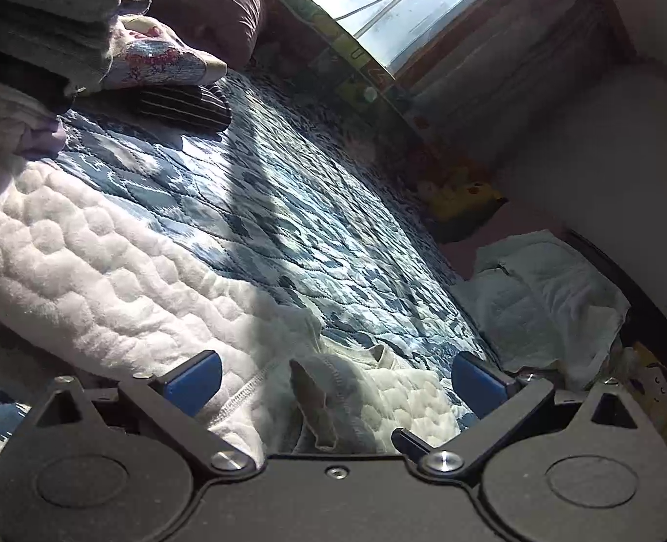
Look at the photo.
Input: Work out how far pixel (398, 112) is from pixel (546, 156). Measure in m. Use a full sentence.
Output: As the crow flies, pixel (398, 112) to pixel (546, 156) is 0.866 metres.
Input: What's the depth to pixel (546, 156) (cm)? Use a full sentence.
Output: The camera is separated from pixel (546, 156) by 170.1 centimetres.
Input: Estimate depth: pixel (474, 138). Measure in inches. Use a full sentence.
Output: The depth of pixel (474, 138) is 72.6 inches.
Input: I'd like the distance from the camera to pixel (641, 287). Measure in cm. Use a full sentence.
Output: The range from the camera to pixel (641, 287) is 105.5 centimetres.
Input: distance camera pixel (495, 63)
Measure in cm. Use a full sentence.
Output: Seen from the camera, pixel (495, 63) lies at a depth of 154.7 centimetres.
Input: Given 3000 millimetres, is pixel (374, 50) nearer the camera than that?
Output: Yes.
